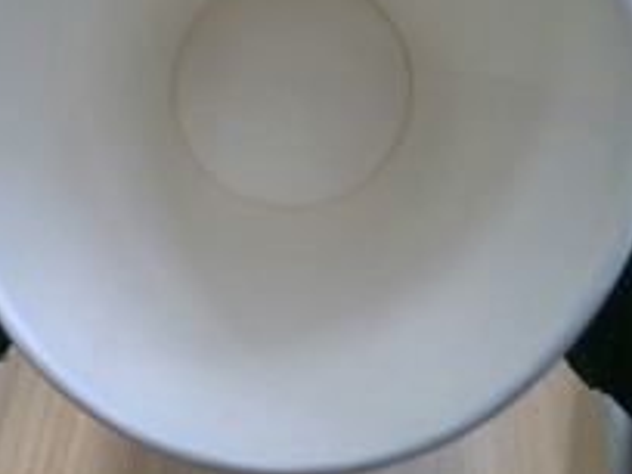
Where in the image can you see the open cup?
(292, 103)

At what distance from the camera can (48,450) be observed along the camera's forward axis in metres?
0.185

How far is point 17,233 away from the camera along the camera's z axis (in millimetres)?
72

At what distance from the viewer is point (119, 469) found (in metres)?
0.191

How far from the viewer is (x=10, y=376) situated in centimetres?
19.0

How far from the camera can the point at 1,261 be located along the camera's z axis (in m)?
0.069

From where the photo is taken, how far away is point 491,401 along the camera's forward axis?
0.074 metres

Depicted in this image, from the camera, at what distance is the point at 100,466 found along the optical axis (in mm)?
189
